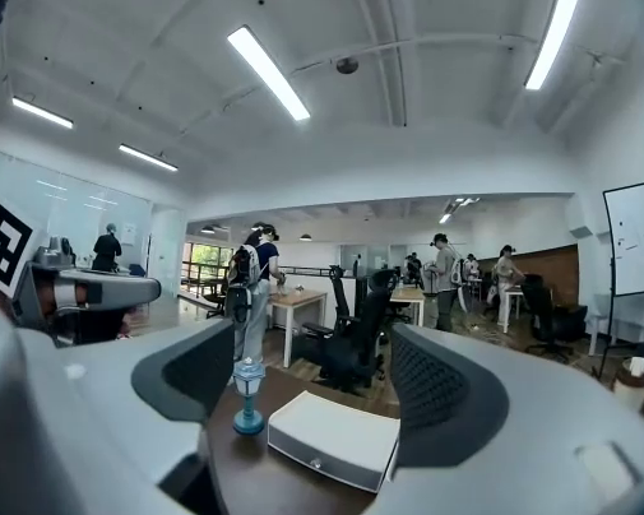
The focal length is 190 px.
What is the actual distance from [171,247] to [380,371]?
17.364 feet

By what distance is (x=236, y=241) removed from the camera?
5192 mm

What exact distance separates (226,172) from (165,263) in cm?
299.7

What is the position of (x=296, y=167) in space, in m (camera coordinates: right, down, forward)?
(-0.444, -1.576, 3.117)

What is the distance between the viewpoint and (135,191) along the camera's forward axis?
3084mm

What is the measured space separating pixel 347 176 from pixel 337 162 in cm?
31.8

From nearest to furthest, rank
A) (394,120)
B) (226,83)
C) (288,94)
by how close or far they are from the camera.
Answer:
(288,94) → (226,83) → (394,120)

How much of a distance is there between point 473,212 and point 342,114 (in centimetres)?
420.6

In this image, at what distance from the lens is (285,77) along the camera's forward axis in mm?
1248

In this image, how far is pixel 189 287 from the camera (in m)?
4.705

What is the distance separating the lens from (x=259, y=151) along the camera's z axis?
136.22 inches

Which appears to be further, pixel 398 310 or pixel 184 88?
pixel 398 310

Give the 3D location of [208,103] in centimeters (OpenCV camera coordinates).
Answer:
(-181.8, -241.4, 219.3)

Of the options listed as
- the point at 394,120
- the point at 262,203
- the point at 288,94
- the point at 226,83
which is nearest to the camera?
the point at 288,94

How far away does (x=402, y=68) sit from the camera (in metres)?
1.431

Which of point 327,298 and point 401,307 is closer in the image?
point 327,298

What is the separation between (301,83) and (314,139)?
1.108 m

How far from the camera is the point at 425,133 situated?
2303 millimetres

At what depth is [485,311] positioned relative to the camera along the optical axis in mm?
3729

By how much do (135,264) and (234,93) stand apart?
3943mm

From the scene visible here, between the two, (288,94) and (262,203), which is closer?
(288,94)

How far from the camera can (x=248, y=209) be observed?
351.7 cm

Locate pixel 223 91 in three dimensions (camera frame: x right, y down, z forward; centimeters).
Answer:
(-144.3, -241.3, 199.5)
